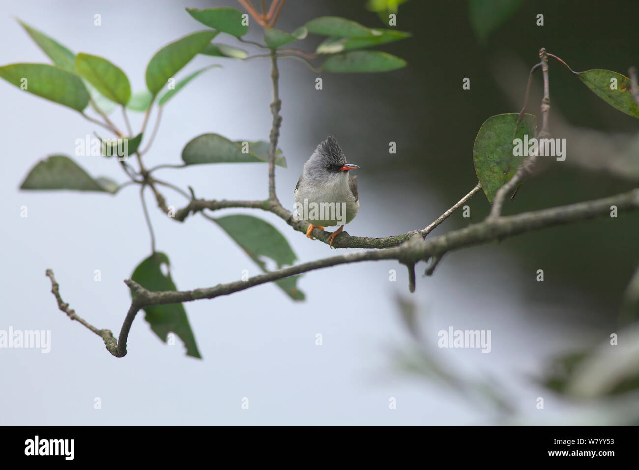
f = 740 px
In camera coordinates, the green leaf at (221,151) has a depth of 20.6 in.
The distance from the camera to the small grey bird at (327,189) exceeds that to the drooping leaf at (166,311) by 5.4 in.
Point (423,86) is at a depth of 35.6 in.
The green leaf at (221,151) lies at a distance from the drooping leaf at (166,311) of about 4.7 in.
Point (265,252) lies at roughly 21.4 in from the camera.
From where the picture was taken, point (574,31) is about 28.8 in away.
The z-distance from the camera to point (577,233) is 35.5 in.
